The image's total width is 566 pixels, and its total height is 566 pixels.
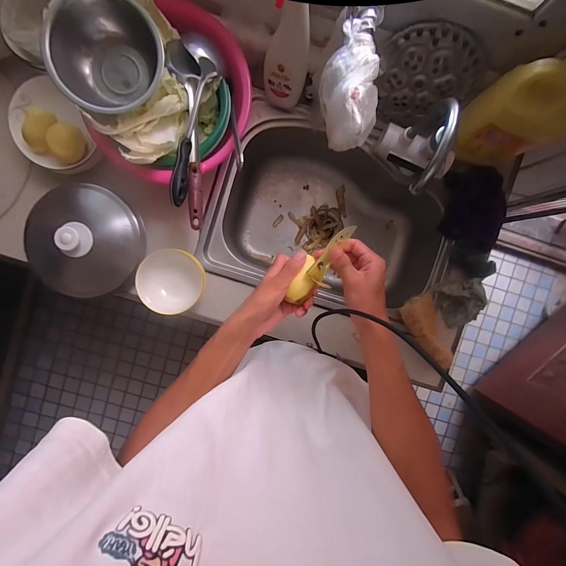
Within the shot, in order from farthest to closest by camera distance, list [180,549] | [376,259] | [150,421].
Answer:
[376,259] > [150,421] > [180,549]

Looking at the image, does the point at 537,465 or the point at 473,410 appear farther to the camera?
the point at 473,410

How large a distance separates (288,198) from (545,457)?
5.010ft

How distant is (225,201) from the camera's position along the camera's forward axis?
643mm

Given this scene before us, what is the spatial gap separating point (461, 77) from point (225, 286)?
60.2 centimetres

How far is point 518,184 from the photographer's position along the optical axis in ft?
2.940

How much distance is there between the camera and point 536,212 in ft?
3.427

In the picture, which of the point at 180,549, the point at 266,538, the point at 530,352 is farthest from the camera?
the point at 530,352

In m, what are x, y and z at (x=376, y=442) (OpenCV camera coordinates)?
(0.124, 0.212, 0.377)

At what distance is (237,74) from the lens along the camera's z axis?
529 millimetres

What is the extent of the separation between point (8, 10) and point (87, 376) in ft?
4.524

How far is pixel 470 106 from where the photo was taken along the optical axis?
21.55 inches

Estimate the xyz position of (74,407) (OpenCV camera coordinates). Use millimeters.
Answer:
(-988, 591, 1344)

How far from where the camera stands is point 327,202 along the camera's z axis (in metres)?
0.837

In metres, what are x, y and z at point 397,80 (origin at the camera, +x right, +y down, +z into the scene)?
(0.220, -0.390, 0.545)

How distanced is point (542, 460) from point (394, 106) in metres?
1.557

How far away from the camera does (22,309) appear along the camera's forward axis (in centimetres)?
128.9

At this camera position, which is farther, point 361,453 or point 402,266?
point 402,266

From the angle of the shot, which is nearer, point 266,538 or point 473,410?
point 266,538

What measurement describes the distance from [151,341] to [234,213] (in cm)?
99.7

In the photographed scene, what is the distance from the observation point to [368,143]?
2.142 ft

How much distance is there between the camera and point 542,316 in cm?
155.4

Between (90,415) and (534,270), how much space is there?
2411 millimetres
